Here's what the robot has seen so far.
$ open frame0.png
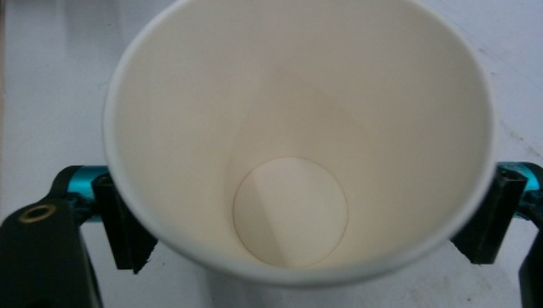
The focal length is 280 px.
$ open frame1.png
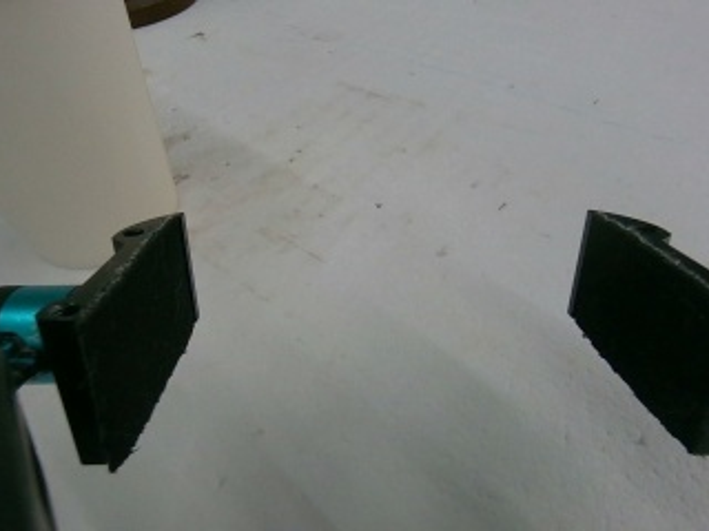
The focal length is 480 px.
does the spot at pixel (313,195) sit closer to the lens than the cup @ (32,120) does No
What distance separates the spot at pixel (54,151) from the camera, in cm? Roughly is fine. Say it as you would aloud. Thirteen centimetres
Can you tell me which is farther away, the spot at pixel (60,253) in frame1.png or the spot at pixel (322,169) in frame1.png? The spot at pixel (322,169) in frame1.png
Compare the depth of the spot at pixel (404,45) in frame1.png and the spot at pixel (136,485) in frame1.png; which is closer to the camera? The spot at pixel (136,485) in frame1.png
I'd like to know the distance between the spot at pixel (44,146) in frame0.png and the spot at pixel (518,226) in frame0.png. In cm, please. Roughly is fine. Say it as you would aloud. Twenty-five centimetres
